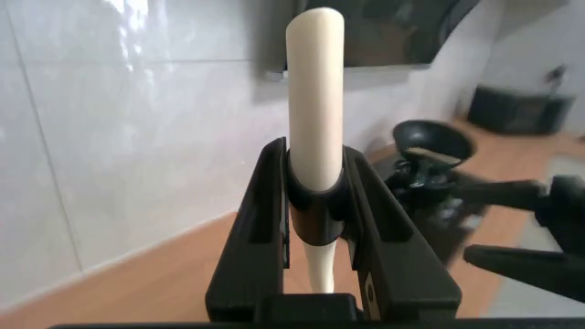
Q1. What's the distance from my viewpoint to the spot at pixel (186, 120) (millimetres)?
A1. 635 millimetres

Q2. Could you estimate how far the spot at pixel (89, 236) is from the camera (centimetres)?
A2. 57.1 centimetres

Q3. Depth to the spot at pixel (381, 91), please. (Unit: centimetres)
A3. 108.7 centimetres

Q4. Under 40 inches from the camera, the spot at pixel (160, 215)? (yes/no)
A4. yes

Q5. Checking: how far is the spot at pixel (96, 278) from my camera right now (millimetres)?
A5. 575 millimetres

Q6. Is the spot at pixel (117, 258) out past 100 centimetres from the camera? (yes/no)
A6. no

